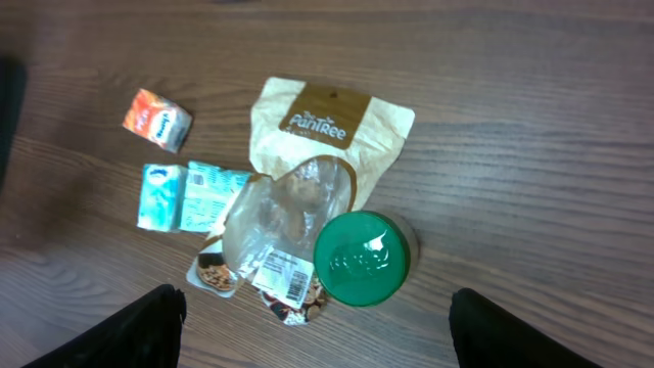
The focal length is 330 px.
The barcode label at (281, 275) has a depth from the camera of 10.9 in.
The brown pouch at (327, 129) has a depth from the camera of 11.6 in.
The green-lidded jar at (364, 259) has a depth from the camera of 8.9 in.
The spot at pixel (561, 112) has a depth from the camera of 10.4 in.
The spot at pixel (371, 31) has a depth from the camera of 13.0 in.
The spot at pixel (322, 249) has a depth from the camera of 9.3 in.
